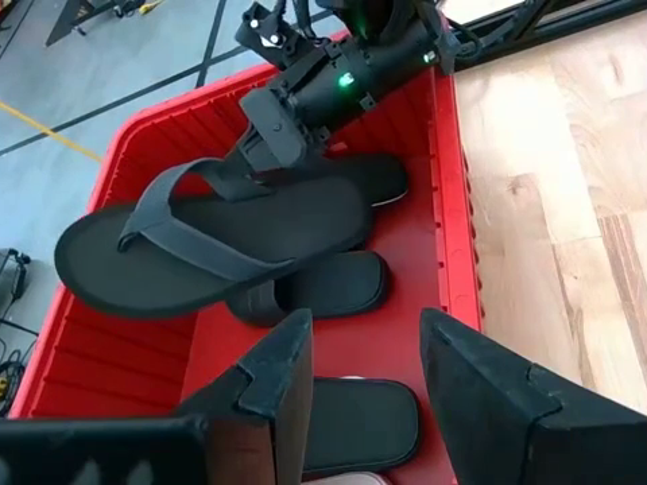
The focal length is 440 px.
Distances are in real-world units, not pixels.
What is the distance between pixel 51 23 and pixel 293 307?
574.4 centimetres

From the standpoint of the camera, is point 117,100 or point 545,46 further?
point 117,100

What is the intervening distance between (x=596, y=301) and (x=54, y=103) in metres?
4.328

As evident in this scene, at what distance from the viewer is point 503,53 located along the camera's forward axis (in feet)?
1.994

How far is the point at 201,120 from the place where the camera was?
55.6 cm

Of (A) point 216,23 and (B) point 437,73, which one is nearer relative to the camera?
(B) point 437,73

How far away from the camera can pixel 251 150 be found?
1.227 ft

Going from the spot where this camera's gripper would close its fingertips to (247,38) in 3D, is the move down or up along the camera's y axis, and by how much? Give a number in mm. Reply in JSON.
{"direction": "up", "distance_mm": 175}

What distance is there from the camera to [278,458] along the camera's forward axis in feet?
0.212

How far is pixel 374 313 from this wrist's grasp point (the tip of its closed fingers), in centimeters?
40.7

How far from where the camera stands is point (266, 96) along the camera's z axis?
300 millimetres

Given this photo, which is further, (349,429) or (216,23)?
(216,23)

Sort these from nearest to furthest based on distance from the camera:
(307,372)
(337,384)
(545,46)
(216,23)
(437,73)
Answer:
(307,372)
(437,73)
(337,384)
(545,46)
(216,23)

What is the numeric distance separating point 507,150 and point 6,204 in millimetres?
3711

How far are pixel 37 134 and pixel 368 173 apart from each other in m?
3.914

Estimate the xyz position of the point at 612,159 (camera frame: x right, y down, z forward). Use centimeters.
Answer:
(31.8, -9.1, 47.4)

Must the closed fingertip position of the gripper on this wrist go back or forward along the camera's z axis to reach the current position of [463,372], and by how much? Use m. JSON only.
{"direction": "back", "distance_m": 0.031}

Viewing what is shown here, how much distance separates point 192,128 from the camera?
569 mm

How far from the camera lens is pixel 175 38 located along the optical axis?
3.222 metres

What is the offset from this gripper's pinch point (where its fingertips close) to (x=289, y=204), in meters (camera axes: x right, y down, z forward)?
(-0.044, -0.057, 0.314)

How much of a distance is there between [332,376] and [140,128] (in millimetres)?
394

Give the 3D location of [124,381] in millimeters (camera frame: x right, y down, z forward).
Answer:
(-234, 164, 510)

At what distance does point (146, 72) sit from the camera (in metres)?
3.187

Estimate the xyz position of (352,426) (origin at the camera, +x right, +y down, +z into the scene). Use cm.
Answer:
(2.9, 18.1, 42.6)

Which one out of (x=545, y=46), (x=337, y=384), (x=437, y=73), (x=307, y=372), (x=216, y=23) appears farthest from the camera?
(x=216, y=23)

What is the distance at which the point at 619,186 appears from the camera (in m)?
0.457

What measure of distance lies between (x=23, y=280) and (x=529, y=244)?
2.924 metres
